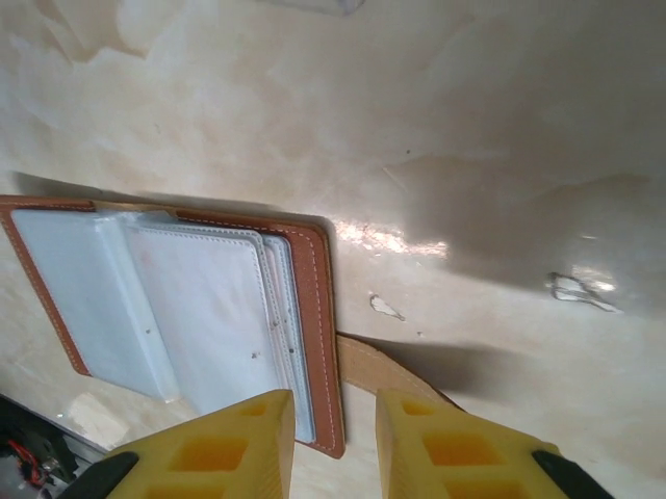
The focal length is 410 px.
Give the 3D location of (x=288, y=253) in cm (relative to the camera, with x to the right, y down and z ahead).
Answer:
(-1.4, 0.0, 12.8)

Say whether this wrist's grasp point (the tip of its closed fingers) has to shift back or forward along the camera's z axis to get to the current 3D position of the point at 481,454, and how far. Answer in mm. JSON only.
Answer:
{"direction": "back", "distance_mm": 25}

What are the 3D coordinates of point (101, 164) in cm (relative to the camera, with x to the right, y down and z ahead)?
(-8.8, -3.4, 15.4)

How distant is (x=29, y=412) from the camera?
0.342 metres

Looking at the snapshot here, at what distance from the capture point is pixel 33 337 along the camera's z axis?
0.261 meters

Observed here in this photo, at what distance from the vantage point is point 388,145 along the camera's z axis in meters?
0.103

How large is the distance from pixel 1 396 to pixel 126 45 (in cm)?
37.3

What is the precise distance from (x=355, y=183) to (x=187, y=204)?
0.215 feet

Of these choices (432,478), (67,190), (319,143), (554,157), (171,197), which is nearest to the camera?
(432,478)

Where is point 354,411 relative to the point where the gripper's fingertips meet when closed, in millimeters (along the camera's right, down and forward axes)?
(8, 26, 65)

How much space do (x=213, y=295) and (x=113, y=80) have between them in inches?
3.06

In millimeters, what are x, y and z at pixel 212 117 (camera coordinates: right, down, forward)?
(-36, -41, 122)

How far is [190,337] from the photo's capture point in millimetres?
160

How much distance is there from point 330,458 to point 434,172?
5.50 inches

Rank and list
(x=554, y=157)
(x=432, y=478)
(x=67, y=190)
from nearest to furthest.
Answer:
(x=432, y=478), (x=554, y=157), (x=67, y=190)

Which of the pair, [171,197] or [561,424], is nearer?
[561,424]

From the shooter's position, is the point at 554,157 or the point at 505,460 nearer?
the point at 505,460

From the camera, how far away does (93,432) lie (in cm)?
29.8

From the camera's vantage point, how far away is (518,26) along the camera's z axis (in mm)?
81

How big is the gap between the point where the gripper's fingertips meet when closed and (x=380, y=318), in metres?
0.043

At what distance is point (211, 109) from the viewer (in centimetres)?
12.1

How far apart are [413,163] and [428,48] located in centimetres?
2.6

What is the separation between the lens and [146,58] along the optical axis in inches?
4.82

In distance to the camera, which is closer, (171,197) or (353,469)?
(171,197)

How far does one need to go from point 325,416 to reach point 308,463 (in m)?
0.049

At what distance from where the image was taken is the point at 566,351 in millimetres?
109

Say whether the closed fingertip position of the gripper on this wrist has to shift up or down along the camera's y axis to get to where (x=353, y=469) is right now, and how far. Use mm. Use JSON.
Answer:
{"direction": "down", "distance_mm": 59}
